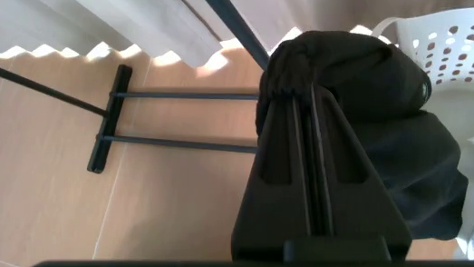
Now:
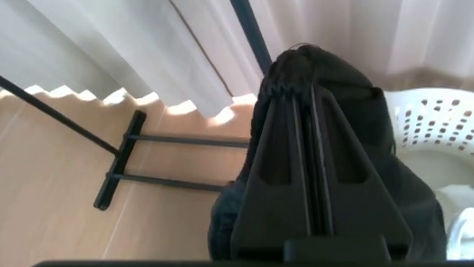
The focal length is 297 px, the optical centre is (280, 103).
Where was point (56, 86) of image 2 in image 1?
[37, 46]
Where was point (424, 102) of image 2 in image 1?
[454, 29]
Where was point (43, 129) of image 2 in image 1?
[32, 92]
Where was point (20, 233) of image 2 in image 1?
[25, 199]
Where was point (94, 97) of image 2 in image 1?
[76, 54]
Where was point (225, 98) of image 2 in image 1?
[212, 44]
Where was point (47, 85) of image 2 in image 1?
[27, 46]
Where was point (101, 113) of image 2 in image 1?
[86, 70]
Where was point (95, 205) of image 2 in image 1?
[89, 169]
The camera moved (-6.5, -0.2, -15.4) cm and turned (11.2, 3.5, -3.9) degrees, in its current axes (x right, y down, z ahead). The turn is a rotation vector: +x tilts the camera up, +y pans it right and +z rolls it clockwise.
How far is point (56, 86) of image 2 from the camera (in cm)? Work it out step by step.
Match in image 1: (37, 46)
Lens distortion: small
Corrected for the turn = (37, 46) rotated by (-11.2, -3.5, 3.9) degrees = (14, 86)
Shift in x = 14 − 56 = -42 px
Pixels from centre = 14 − 280 = -266 px
Depth = (focal length × move right − pixels from centre × move ahead) ÷ shift = (297 × (-6.5) − (-266) × (-15.4)) ÷ (-42) = (-1930.5 − 4096.4) ÷ (-42) = -6026.9 ÷ (-42) = 143.5 cm
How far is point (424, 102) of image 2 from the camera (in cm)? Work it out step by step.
Match in image 1: (454, 29)
Lens distortion: small
Corrected for the turn = (454, 29) rotated by (-11.2, -3.5, 3.9) degrees = (429, 101)
Shift in x = 429 − 424 = 5 px, too small to triangulate
Estimated depth ≈ 71.7 cm
